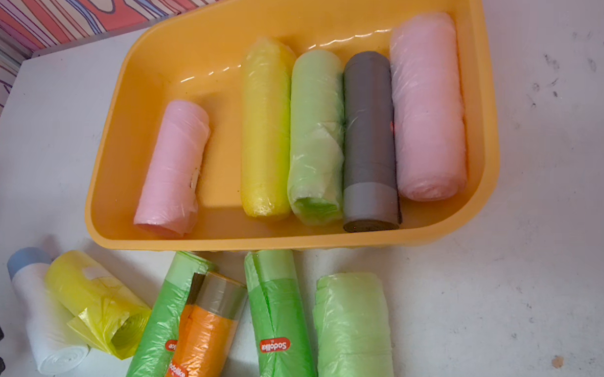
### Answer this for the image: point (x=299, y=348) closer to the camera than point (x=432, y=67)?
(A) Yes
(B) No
A

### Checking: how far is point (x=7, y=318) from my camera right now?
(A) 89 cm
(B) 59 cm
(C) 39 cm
C

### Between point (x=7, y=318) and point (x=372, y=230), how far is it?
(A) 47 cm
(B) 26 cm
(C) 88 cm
A

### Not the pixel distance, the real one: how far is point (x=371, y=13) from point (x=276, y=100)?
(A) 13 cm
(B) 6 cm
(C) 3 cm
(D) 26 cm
A

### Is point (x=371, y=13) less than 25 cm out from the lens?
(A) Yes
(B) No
B

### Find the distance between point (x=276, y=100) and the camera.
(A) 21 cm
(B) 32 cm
B

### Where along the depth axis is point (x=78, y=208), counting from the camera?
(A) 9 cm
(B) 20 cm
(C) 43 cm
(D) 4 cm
C

